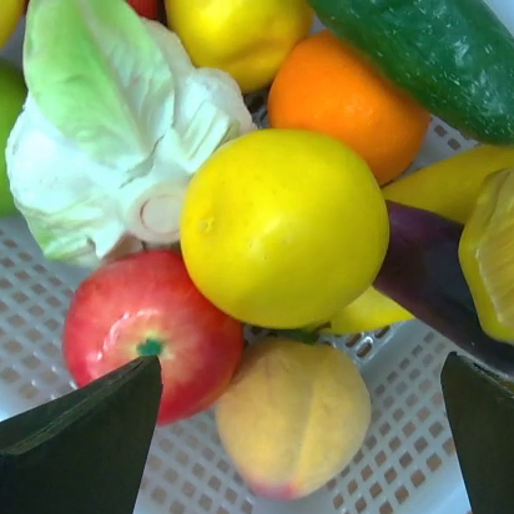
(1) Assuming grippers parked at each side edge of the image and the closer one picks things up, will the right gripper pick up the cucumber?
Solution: yes
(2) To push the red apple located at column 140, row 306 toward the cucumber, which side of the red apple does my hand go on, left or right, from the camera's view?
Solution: left
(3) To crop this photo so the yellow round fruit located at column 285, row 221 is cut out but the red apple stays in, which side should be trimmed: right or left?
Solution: right
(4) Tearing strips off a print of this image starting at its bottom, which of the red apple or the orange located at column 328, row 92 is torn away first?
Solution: the red apple
